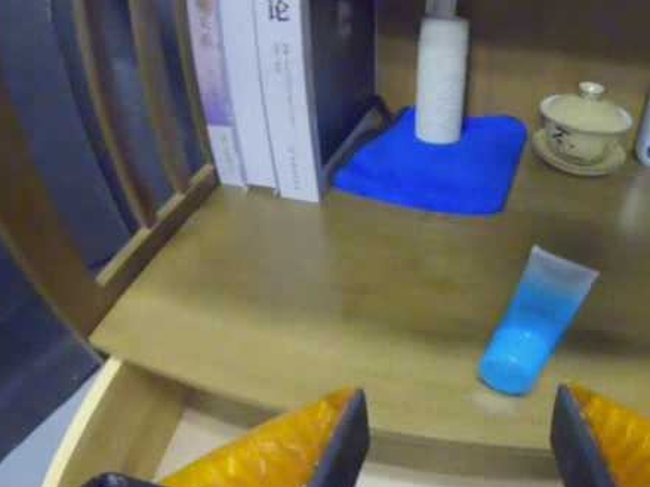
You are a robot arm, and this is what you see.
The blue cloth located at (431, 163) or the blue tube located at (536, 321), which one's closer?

the blue tube

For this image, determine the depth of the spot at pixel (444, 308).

Its depth is about 27 centimetres.

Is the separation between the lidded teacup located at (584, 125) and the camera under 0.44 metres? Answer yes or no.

Yes

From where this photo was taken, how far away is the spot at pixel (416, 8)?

Roughly 35 centimetres from the viewpoint.

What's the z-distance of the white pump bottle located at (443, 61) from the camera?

Approximately 33 centimetres.

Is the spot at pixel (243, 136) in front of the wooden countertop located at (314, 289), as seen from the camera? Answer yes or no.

No

